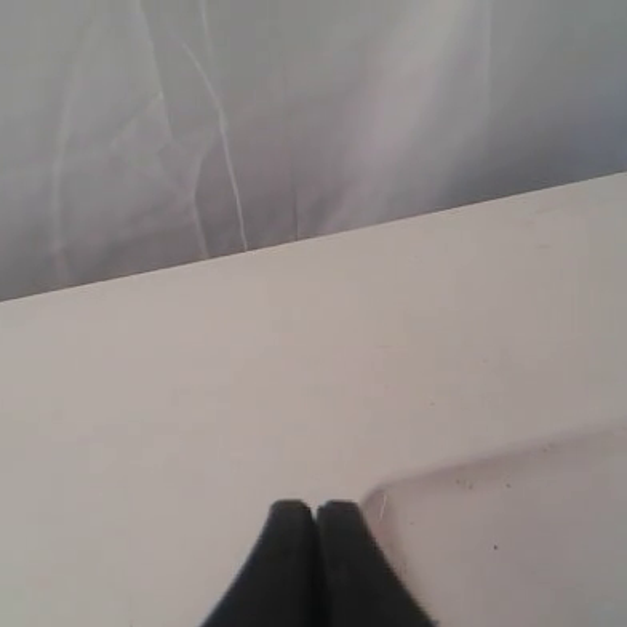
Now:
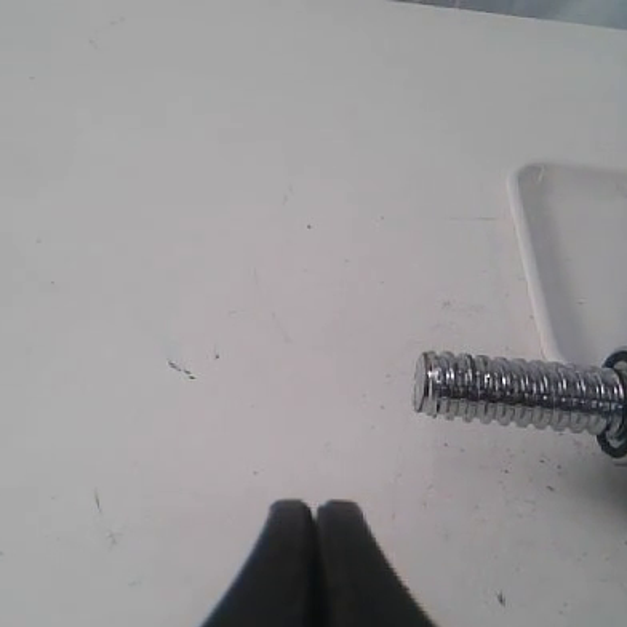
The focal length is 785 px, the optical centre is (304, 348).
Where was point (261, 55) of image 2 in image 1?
[72, 424]
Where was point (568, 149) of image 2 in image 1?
[406, 453]
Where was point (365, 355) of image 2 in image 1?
out of view
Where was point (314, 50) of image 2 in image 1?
[125, 391]
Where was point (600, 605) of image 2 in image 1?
out of view
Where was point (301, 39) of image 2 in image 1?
[109, 377]
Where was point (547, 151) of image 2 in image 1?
[387, 464]
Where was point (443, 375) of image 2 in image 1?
out of view
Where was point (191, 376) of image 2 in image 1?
out of view
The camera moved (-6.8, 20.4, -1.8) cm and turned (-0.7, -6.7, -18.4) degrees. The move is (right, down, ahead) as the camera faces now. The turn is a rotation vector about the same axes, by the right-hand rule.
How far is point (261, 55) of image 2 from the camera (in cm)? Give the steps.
Match in image 1: (72, 424)
Lens distortion: small
With the camera's turn undone = (72, 424) rotated by (0.7, 6.7, 18.4) degrees = (157, 352)
Parallax in y = 352 - 55 = 297 px
Pixels from centre = 352 - 348 = 4 px
Depth = (focal length * move down - pixels from centre * move ahead) / parallax = (785 * 20.4 - 4 * (-1.8)) / 297 = (16014 - (-7.2)) / 297 = 16021.2 / 297 = 53.9 cm
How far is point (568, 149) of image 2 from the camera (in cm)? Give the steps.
Match in image 1: (406, 453)
Lens distortion: small
With the camera's turn undone = (406, 453) rotated by (0.7, 6.7, 18.4) degrees = (461, 487)
Parallax in y = 487 - 149 = 338 px
Pixels from centre = 487 - 348 = 139 px
Depth = (focal length * move down - pixels from centre * move ahead) / parallax = (785 * 20.4 - 139 * (-1.8)) / 338 = (16014 - (-250.2)) / 338 = 16264.2 / 338 = 48.1 cm
